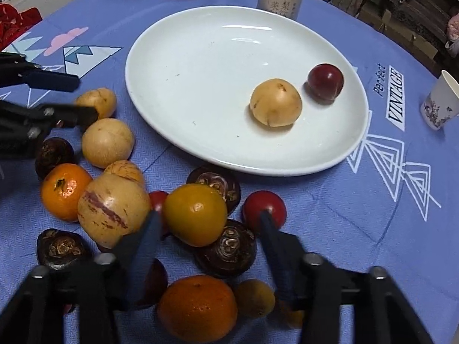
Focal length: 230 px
Q1. Suppose the planner flips the frame vertically. Which side, right or left, holds the dark red plum at (325, 82)?
A1. Right

Q2. Which side edge of the image is the dark red plum at (325, 82) not nearer to than the yellow-orange fruit at (195, 213), right or left?
A2. Left

Q3. Using column numbers that increase to the right, is the column of the yellow-orange fruit at (195, 213) the smaller number compared with the tan round fruit at (276, 102)?
A3. Yes

